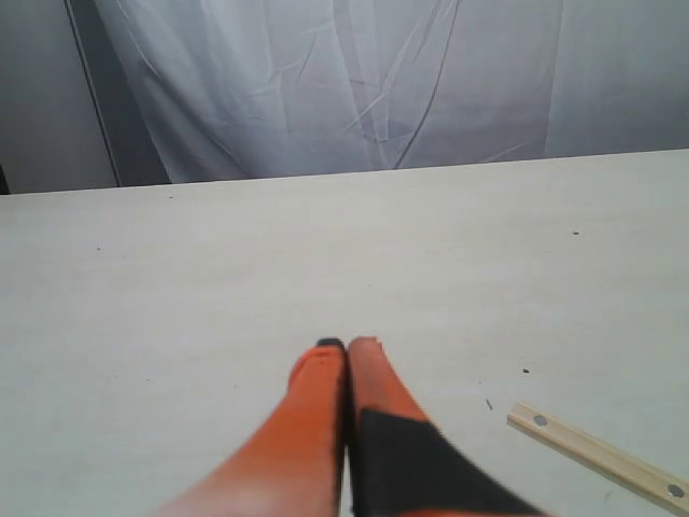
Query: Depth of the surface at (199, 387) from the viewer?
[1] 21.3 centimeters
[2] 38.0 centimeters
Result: [2]
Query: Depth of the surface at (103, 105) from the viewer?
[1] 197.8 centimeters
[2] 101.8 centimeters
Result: [2]
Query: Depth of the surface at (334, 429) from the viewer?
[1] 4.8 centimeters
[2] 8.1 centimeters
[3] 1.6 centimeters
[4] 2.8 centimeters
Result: [2]
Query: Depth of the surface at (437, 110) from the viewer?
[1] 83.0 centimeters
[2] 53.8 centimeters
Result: [1]
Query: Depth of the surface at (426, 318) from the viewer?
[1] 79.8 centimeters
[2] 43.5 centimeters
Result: [2]
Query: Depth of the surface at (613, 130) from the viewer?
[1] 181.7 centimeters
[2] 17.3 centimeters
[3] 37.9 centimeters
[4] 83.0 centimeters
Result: [4]
